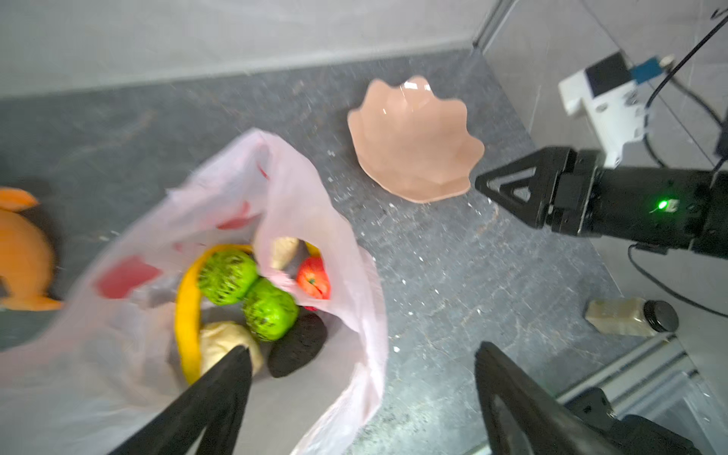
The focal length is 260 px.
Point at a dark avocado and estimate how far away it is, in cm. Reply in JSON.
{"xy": [296, 345], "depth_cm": 33.2}
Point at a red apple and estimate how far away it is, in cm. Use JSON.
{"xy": [313, 277], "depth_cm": 34.9}
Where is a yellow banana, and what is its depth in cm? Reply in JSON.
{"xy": [184, 311], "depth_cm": 33.9}
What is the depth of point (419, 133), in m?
0.535
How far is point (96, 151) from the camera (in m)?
0.418
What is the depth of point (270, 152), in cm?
22.5
